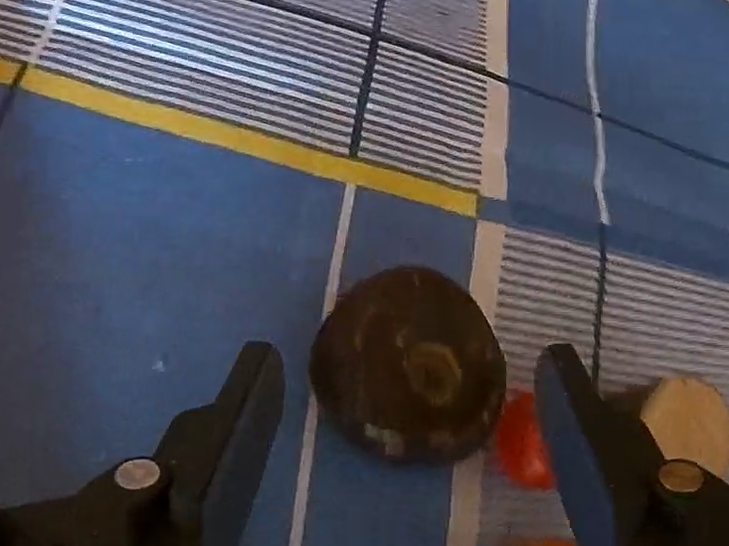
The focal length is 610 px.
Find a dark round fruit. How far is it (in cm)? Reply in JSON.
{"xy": [409, 378], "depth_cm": 11.9}
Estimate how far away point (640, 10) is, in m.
0.213
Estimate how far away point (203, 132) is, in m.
0.146
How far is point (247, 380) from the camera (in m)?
0.089
